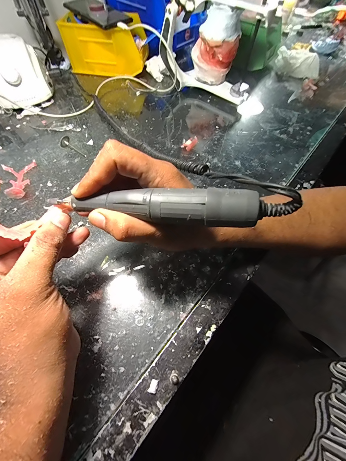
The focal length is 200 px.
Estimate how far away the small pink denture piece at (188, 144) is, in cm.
35.5
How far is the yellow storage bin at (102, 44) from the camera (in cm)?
45.1
